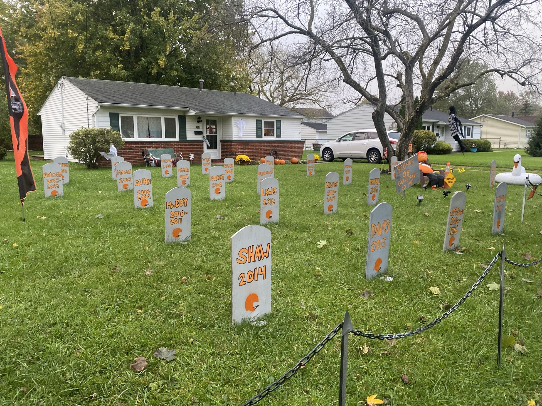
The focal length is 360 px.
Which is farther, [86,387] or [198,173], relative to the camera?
[198,173]

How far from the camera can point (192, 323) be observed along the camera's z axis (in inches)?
126

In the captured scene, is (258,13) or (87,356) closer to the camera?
(87,356)

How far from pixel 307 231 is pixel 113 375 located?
409cm

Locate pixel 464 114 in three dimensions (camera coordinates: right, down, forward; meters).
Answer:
(30.61, -14.12, 57.11)

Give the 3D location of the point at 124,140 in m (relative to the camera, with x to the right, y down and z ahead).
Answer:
(-7.07, -3.01, 17.19)

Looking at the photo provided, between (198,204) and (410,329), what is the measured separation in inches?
220

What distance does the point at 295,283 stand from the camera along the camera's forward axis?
13.3ft

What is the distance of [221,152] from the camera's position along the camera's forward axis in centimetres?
2176

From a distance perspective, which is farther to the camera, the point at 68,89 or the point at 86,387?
the point at 68,89

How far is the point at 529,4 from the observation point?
1084 cm

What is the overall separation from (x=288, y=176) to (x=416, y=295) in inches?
408

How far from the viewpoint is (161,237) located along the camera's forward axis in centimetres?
554

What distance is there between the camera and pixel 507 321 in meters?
3.38

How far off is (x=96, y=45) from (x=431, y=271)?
2721 cm

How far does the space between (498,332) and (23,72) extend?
108 feet

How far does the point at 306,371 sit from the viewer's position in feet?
8.68

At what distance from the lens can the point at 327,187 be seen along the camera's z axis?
7237 mm

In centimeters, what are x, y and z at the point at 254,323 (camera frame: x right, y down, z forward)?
(-15, 108, 321)

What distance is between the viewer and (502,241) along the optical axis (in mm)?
5746

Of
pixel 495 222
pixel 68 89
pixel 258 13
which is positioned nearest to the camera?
pixel 495 222

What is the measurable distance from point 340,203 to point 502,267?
5743mm

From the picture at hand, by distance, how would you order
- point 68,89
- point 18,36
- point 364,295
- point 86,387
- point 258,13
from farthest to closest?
1. point 18,36
2. point 68,89
3. point 258,13
4. point 364,295
5. point 86,387
